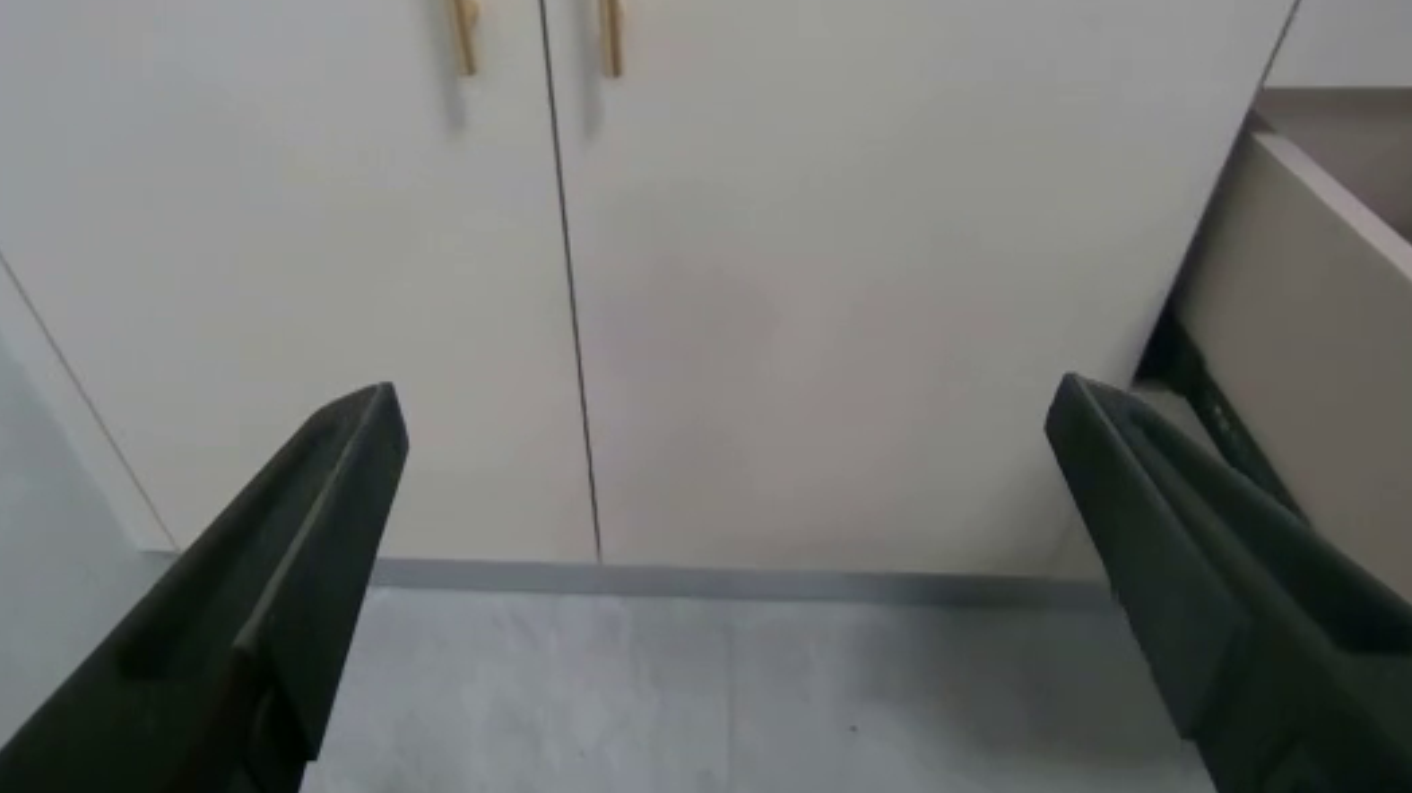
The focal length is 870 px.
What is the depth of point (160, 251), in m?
0.588
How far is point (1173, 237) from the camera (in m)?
0.560
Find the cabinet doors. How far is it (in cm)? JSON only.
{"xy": [614, 248], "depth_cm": 58.1}
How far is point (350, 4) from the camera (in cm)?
47.7
